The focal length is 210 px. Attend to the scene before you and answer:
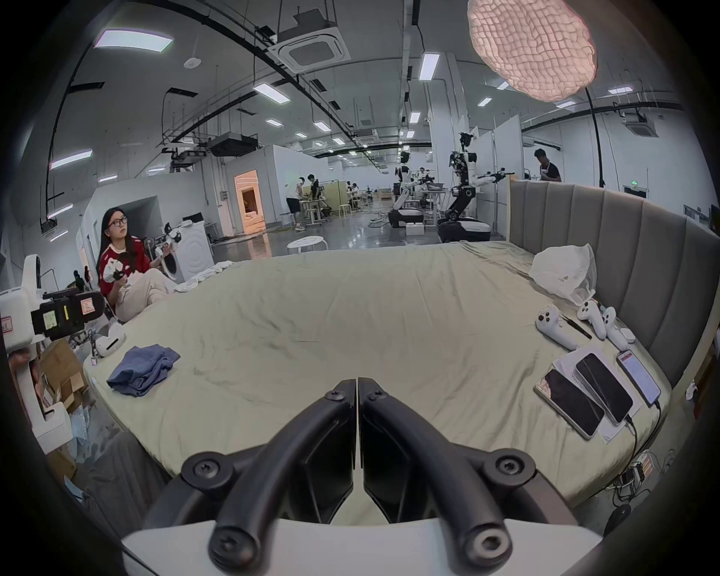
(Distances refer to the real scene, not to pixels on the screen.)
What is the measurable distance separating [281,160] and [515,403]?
8121 mm

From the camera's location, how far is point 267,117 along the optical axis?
17.466 feet

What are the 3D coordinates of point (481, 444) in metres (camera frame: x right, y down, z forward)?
(0.167, 0.215, 0.211)

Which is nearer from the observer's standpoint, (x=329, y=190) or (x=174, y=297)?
(x=174, y=297)

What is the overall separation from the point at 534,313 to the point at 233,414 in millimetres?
718

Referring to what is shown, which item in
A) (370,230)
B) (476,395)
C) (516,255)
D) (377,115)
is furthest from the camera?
(377,115)

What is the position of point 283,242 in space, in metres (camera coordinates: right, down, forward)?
(-1.761, -1.051, 4.628)

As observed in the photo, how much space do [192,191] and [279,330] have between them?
27.789 ft

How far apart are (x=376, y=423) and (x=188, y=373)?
0.542m

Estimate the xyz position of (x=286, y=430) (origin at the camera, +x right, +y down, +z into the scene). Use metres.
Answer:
(-0.025, 0.049, 0.060)

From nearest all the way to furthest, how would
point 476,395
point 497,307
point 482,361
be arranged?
point 476,395 < point 482,361 < point 497,307

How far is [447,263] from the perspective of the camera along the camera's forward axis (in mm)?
816

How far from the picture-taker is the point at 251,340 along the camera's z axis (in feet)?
1.610

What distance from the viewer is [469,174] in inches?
84.29

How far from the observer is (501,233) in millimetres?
2920

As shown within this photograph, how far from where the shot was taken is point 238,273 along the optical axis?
1.033 meters

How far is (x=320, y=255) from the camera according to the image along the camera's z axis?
43.45 inches

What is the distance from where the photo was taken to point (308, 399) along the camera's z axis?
32.7 centimetres

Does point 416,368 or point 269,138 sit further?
point 269,138

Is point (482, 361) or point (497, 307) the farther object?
point (497, 307)

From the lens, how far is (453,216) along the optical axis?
8.360 feet

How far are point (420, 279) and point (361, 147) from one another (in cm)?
745.9

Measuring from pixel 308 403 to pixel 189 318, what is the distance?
0.641m
